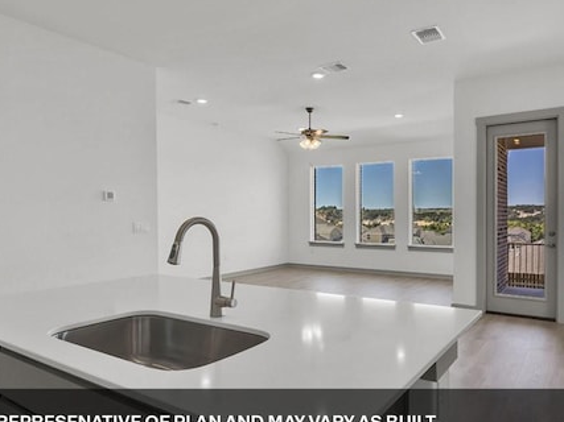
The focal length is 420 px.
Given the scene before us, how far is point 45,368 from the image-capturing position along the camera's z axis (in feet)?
4.12

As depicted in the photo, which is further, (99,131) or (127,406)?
(99,131)

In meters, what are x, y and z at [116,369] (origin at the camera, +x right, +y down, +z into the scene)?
(-0.40, 0.40, 1.09)

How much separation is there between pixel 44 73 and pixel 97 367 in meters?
3.58

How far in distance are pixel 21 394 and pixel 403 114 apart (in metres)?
6.23

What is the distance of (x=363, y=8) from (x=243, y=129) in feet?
16.4

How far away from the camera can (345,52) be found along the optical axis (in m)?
4.19

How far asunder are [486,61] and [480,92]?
0.61 m

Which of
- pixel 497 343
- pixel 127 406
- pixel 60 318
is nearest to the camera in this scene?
pixel 127 406

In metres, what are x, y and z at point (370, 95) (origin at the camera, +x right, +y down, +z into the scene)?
(1.22, -1.57, 5.63)

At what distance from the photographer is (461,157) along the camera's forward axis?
16.1ft

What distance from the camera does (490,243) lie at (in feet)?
15.4

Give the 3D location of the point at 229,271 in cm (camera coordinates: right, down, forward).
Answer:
(-97, 115, 809)

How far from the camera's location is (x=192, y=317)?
5.13 ft

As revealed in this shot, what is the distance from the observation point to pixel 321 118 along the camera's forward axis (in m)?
7.05

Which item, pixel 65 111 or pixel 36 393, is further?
pixel 65 111

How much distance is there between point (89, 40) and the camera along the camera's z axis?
414 cm

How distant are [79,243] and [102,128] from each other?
1.12m

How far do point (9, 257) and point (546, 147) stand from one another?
17.5ft

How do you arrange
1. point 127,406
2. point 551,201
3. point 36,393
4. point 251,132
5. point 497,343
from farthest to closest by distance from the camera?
point 251,132 > point 551,201 > point 497,343 > point 36,393 > point 127,406

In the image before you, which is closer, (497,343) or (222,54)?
(497,343)

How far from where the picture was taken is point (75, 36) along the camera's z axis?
4.06 meters

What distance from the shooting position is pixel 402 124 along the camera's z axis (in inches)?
287
